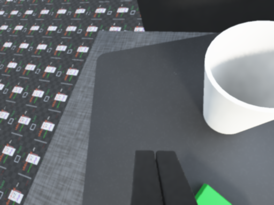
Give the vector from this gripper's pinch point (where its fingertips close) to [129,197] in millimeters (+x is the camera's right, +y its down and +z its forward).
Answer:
(-22, 82, 99)

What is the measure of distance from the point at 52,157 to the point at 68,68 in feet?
4.744

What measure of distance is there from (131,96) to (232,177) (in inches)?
6.72

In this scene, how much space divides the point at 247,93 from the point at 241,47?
7.2 cm

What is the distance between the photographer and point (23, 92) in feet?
5.136

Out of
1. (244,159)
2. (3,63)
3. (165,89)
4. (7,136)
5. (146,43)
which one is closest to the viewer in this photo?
(244,159)

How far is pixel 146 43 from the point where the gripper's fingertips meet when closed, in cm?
24.4

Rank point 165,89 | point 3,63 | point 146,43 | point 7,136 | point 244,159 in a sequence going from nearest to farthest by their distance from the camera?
point 244,159
point 165,89
point 146,43
point 7,136
point 3,63

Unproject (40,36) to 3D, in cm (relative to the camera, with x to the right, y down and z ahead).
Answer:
(-107.2, -73.3, 184.8)

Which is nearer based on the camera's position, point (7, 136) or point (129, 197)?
point (129, 197)

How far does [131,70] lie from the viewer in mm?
287

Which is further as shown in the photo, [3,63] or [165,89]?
[3,63]

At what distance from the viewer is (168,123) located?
236mm

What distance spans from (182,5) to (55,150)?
20.70 inches

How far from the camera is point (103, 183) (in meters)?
0.224

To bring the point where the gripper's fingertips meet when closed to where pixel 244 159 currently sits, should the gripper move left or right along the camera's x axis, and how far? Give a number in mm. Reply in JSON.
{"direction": "right", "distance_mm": 116}

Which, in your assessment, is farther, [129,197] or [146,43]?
[146,43]

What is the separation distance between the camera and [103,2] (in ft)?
5.992

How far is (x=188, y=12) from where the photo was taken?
0.530m

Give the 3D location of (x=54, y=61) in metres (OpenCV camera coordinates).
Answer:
(-0.812, -0.402, 1.635)

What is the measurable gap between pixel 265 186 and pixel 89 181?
0.695 ft

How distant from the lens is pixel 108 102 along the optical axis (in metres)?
0.272

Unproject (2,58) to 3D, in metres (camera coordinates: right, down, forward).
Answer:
(-1.496, -0.491, 1.851)

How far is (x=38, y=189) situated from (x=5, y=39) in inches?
94.83

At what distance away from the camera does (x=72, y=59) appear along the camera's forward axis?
1.586m

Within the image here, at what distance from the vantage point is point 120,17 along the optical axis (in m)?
1.667

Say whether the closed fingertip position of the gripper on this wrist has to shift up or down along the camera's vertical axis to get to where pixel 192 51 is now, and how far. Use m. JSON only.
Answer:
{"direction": "up", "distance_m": 0.124}
